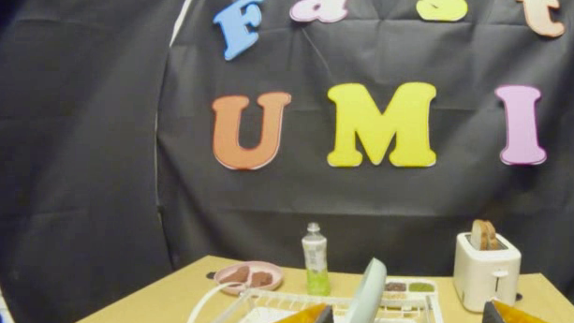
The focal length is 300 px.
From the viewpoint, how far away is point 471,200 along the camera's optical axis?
2.632 ft

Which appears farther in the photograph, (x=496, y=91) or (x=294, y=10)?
(x=294, y=10)

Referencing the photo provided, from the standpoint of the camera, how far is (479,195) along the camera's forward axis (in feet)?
2.600

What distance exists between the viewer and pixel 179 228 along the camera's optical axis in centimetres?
121.6

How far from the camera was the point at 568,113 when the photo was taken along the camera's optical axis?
681 mm

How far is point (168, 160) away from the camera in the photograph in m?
1.243

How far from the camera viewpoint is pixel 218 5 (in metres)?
1.271

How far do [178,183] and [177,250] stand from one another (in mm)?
322

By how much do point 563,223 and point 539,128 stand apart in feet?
1.283

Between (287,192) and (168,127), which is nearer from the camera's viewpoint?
(287,192)

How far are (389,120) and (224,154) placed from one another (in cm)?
62.4

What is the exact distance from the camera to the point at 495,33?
0.801 meters

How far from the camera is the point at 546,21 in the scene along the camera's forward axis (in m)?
0.704

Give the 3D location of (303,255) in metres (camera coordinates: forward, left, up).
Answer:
(1.012, -0.044, -0.367)

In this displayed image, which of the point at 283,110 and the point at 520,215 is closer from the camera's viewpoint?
the point at 520,215

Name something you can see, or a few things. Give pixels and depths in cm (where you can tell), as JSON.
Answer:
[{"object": "bottle", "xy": [315, 259], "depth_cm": 72.0}, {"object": "toaster", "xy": [485, 270], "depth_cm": 48.0}, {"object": "pink dish", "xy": [252, 270], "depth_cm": 87.5}, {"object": "plate", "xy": [363, 307]}]

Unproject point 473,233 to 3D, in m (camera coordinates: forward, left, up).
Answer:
(0.627, -0.455, -0.208)

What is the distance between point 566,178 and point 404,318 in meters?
0.773
